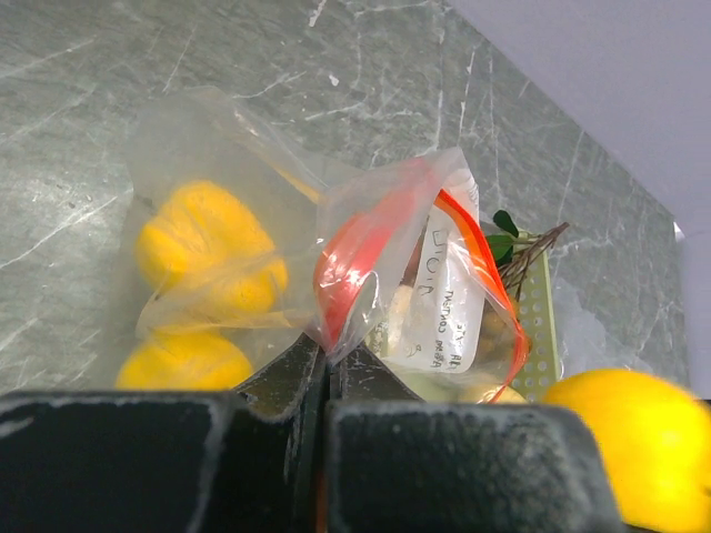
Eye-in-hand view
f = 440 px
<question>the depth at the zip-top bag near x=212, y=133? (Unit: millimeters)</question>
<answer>~370 mm.</answer>
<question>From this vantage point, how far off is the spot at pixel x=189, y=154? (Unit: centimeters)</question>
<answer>~35.2 cm.</answer>
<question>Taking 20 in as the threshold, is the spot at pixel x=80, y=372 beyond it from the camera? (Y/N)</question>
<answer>N.</answer>
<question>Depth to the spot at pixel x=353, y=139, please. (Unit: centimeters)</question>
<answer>~45.8 cm.</answer>
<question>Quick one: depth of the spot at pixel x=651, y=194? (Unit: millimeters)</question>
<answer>~865 mm.</answer>
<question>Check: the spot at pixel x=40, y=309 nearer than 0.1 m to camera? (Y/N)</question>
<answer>N.</answer>
